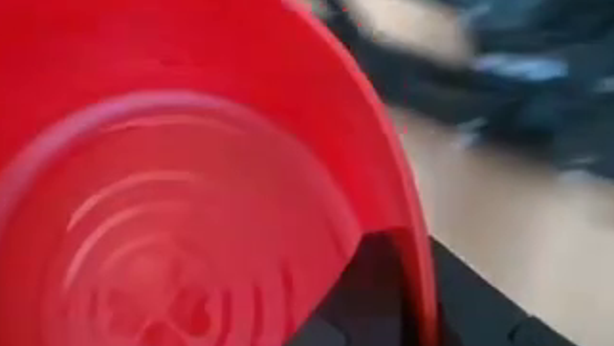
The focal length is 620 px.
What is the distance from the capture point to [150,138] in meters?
0.144

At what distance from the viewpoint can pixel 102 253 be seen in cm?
14.1

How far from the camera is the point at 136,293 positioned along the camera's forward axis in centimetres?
13.8

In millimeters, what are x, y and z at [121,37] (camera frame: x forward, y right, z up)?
(132, -39, 28)

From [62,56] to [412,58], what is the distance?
471 millimetres

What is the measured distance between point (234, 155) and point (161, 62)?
0.026 meters

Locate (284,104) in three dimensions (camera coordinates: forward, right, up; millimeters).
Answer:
(131, -5, 14)

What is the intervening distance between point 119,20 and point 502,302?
0.093m

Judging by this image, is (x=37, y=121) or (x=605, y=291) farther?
(x=605, y=291)

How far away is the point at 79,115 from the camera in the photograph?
14.5 centimetres

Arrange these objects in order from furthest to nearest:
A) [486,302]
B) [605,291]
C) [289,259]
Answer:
[605,291]
[289,259]
[486,302]

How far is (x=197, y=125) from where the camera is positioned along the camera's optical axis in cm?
14.2

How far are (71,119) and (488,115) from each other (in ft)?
1.579

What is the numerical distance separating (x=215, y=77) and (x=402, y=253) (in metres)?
0.064

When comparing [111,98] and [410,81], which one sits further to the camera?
[410,81]

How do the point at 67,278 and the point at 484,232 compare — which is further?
the point at 484,232

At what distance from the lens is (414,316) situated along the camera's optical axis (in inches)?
3.39

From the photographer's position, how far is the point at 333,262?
13.3 cm

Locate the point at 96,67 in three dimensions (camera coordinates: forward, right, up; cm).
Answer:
(13.8, -4.6, 2.3)

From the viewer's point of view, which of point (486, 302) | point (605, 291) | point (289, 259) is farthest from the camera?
point (605, 291)

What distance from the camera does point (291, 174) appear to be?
0.448 ft

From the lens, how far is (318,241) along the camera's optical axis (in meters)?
0.134
